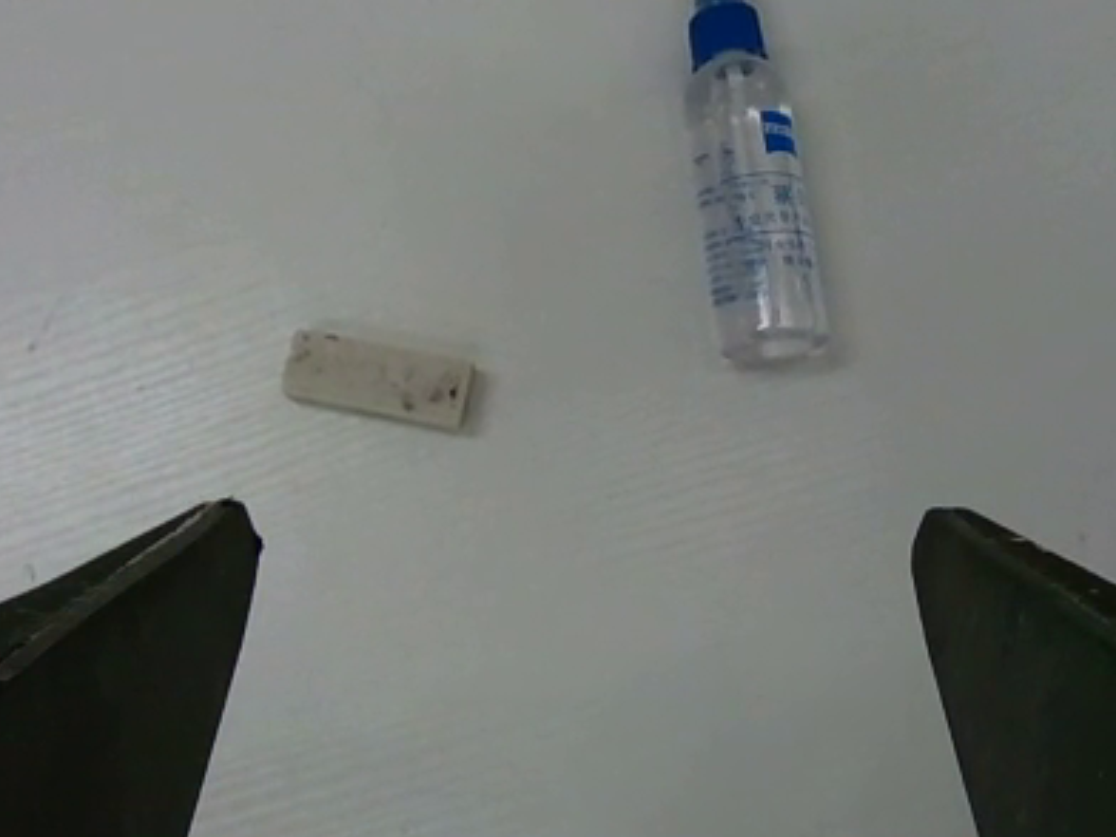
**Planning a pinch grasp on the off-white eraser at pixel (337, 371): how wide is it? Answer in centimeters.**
About 2.0 cm.

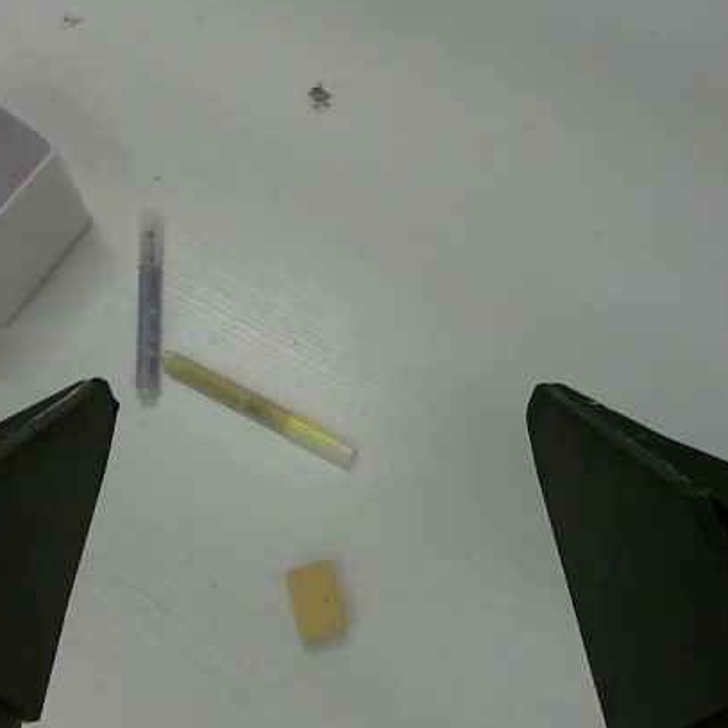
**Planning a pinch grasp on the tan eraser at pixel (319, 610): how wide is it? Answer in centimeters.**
About 2.3 cm.

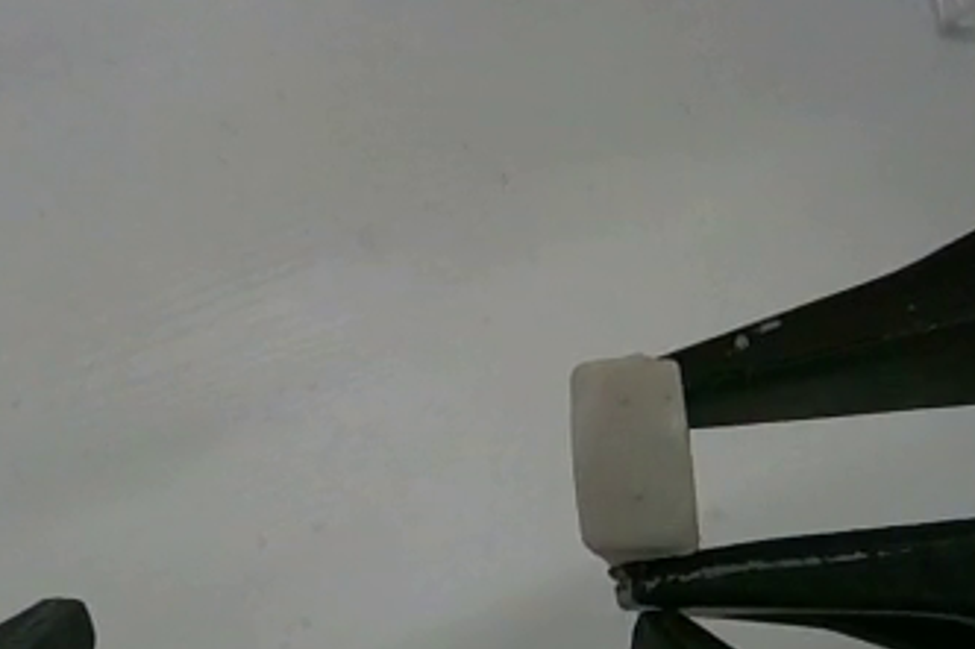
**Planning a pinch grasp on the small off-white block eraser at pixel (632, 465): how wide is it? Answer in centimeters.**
About 1.2 cm.

